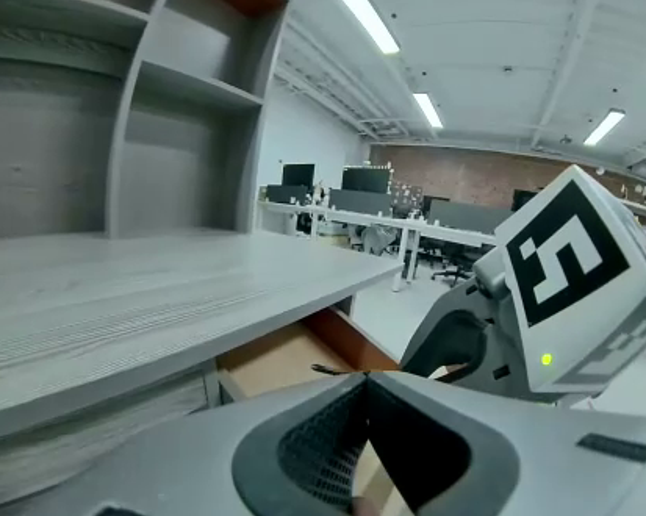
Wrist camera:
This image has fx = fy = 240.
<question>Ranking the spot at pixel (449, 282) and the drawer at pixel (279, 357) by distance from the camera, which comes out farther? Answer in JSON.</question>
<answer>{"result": "spot at pixel (449, 282)"}</answer>
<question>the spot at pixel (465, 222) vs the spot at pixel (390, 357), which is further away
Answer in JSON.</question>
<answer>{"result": "spot at pixel (465, 222)"}</answer>
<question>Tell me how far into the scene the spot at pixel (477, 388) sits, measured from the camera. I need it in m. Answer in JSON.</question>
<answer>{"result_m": 0.116}</answer>
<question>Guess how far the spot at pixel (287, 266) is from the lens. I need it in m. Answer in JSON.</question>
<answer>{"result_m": 0.278}</answer>
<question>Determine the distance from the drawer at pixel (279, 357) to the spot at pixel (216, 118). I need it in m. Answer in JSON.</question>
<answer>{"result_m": 0.524}</answer>
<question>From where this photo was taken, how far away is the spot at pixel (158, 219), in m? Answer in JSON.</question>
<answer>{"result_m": 0.456}</answer>
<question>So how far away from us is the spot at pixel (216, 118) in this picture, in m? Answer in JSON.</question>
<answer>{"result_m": 0.488}</answer>
